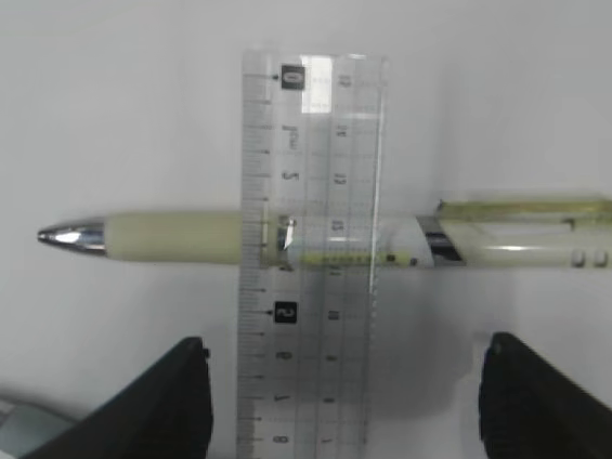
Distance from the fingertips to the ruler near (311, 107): five centimetres.
